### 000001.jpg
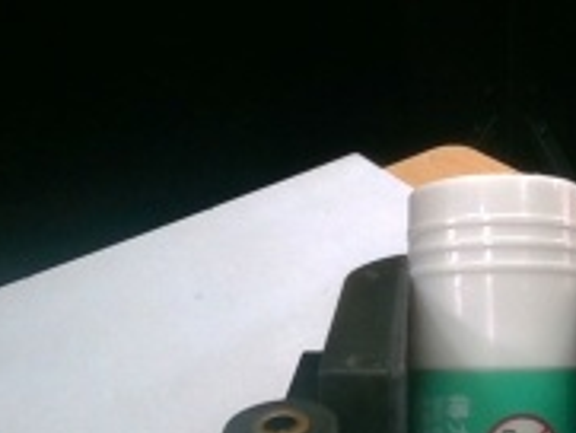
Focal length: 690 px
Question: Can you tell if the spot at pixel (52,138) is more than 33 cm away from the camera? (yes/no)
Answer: Yes

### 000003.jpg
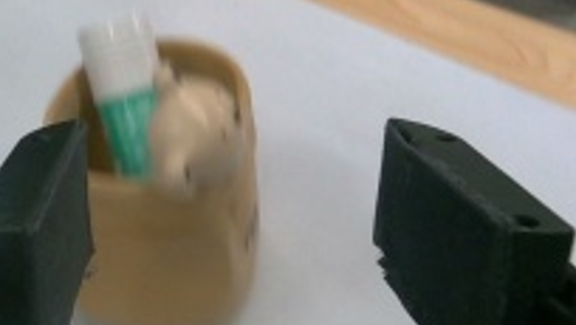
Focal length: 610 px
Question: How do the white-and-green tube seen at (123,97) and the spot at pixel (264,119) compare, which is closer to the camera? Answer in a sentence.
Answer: It looks like the white-and-green tube seen at (123,97) is nearer.

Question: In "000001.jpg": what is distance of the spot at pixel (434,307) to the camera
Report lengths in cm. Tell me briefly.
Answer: Looks like 9.1 cm.

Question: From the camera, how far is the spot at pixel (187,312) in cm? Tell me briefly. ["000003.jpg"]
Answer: Estimated at 20.4 cm.

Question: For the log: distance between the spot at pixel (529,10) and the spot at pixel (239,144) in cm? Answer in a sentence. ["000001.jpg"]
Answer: I'd say 60.2 cm.

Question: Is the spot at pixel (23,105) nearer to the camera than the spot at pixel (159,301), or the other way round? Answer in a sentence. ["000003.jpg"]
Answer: The closer one is the spot at pixel (159,301).

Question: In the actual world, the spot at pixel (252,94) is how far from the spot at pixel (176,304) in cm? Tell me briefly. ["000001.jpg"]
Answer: 52.0 cm

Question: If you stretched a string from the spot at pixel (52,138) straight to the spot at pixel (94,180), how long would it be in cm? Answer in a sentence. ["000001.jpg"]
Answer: My estimate is 6.1 cm.

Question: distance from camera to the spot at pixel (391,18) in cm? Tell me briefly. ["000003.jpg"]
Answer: Approximately 41.7 cm.

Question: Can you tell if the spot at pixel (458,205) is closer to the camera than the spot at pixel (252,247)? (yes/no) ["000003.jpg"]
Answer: Yes

